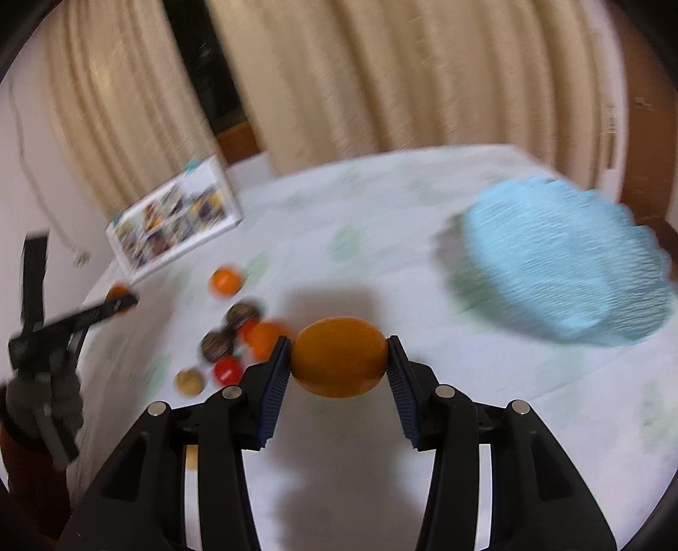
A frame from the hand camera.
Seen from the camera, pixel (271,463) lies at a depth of 146 millimetres.
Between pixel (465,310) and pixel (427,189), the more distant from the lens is pixel (427,189).
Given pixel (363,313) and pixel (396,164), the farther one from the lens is pixel (396,164).
